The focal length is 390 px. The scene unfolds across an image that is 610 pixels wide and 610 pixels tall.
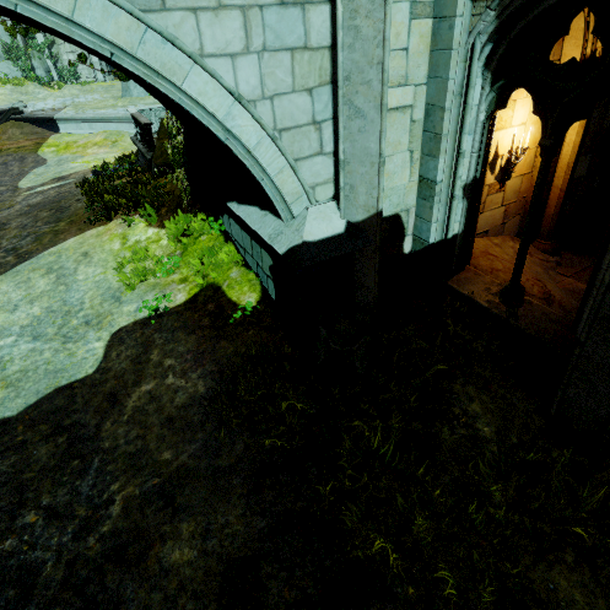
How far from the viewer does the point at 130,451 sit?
528cm

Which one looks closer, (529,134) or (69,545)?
(69,545)

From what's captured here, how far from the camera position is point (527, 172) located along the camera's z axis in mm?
7123

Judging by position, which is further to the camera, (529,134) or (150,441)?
(529,134)

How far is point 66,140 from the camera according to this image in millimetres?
18333

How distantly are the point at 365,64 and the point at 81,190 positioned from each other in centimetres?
1070

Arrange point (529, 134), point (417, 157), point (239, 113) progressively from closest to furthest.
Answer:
point (239, 113) → point (417, 157) → point (529, 134)

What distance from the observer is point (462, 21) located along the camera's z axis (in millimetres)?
4433

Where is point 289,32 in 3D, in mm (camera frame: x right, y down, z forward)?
(-181, -3098, 4199)

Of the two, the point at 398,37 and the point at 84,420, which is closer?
the point at 398,37

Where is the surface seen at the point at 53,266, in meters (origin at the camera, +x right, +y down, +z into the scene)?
(-5.46, -0.86, 8.45)

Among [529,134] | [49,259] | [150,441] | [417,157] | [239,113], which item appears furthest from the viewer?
[49,259]

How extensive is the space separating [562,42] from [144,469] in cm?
875

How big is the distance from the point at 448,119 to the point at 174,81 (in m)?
3.51

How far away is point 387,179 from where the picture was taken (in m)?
5.62

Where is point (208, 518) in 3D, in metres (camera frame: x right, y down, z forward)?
(-1.07, 2.33, 4.55)

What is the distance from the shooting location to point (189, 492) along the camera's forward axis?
4790 millimetres

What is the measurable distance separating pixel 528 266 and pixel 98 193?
10836 mm

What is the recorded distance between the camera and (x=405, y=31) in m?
4.58

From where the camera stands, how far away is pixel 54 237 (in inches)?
375

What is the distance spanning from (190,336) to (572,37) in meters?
7.62

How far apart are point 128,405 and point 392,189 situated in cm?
498

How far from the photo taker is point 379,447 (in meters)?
4.87
